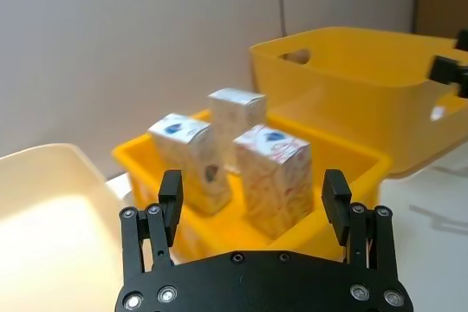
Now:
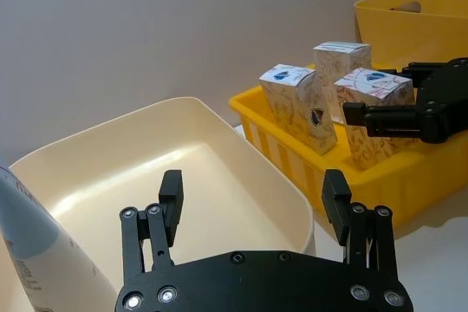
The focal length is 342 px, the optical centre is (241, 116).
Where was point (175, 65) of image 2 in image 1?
[46, 105]
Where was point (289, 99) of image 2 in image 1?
[182, 155]
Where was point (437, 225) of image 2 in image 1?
hidden
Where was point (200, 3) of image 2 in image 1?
[82, 35]
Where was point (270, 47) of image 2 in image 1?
[163, 87]
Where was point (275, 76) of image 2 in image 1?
[166, 129]
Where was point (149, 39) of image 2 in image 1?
[11, 73]
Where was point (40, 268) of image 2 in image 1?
out of view
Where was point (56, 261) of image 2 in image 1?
out of view
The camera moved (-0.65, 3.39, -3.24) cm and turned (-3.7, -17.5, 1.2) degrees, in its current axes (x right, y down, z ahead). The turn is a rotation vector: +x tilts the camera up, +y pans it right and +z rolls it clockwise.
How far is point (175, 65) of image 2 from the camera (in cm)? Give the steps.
Match in image 1: (46, 105)
Lens distortion: small
With the camera's turn undone = (46, 105) rotated by (3.7, 17.5, -1.2) degrees = (166, 88)
Parallax in y = 88 - 65 = 23 px
Pixels from centre = 88 - 116 = -28 px
Depth = (focal length × move down - pixels from centre × move ahead) / parallax = (342 × 3.39 - (-28) × (-3.24)) / 23 = (1159.38 - 90.72) / 23 = 1068.66 / 23 = 46.5 cm
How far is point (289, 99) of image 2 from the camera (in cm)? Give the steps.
Match in image 1: (182, 155)
Lens distortion: small
With the camera's turn undone = (182, 155) rotated by (3.7, 17.5, -1.2) degrees = (288, 133)
Parallax in y = 133 - 99 = 34 px
Pixels from centre = 133 - 116 = 17 px
Depth = (focal length × move down - pixels from centre × move ahead) / parallax = (342 × 3.39 - 17 × (-3.24)) / 34 = (1159.38 - (-55.08)) / 34 = 1214.46 / 34 = 35.7 cm
